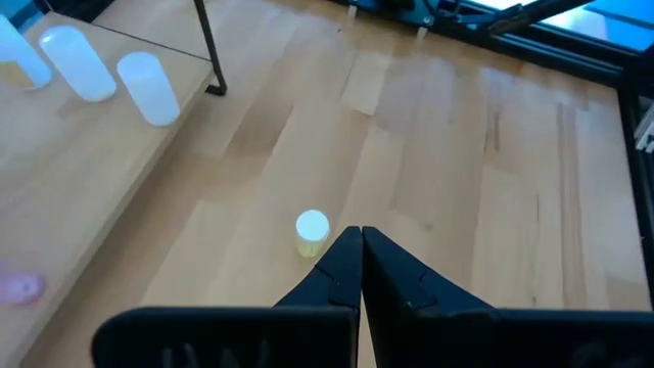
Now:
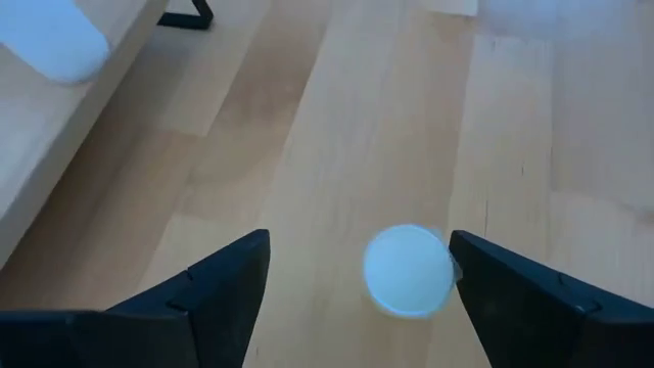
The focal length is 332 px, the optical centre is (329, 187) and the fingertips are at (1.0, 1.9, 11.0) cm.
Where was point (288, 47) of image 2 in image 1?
[270, 115]
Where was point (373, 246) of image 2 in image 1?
[299, 219]
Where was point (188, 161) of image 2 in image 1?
[208, 172]
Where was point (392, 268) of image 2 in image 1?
[306, 222]
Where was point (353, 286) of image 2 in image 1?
[289, 239]
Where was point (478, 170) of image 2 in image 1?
[359, 195]
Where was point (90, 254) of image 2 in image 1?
[149, 217]
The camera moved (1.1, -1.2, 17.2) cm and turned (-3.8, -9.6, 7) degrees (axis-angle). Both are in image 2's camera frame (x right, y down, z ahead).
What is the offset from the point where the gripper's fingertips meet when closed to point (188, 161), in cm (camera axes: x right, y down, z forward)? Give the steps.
Same point in image 1: (208, 172)
Lens distortion: small
Corrected for the turn = (208, 172) rotated by (3.8, 9.6, -7) degrees = (265, 162)
Shift in x = 265 − 188 = 77 px
Pixels from centre = 265 − 329 = -64 px
Depth = (focal length × move right − pixels from centre × move ahead) ÷ shift = (332 × 1.1 − (-64) × 17.2) ÷ 77 = (365.2 − (-1100.8)) ÷ 77 = 1466 ÷ 77 = 19.0 cm
Right of the camera = (x − centre x) × depth ÷ focal length = (188 − 329) × 19.0 ÷ 332 = -8.1 cm
Down from the camera = (y − centre y) × depth ÷ focal length = (161 − 187) × 19.0 ÷ 332 = -1.5 cm
From the fingertips = (right, down, depth) − fingertips = (-8.1, -1.5, 19.0) − (1.0, 1.9, 11.0) = (-9.1, -3.4, 8.0) cm
Between the fingers? no
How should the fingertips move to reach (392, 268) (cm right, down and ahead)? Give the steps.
Same point in image 1: (306, 222)
Lens distortion: small
Corrected for the turn = (306, 222) rotated by (3.8, 9.6, -7) degrees = (365, 199)
Shift in y = 199 − 268 = -69 px
Pixels from centre = 199 − 187 = 12 px
Depth = (focal length × move down − pixels from centre × move ahead) ÷ shift = (332 × (-1.2) − 12 × 17.2) ÷ (-69) = (-398.4 − 206.4) ÷ (-69) = -604.8 ÷ (-69) = 8.8 cm
Right of the camera = (x − centre x) × depth ÷ focal length = (392 − 329) × 8.8 ÷ 332 = 1.7 cm
Down from the camera = (y − centre y) × depth ÷ focal length = (268 − 187) × 8.8 ÷ 332 = 2.1 cm
From the fingertips = (right, down, depth) − fingertips = (1.7, 2.1, 8.8) − (1.0, 1.9, 11.0) = (0.7, 0.2, -2.2) cm
Between the fingers? yes
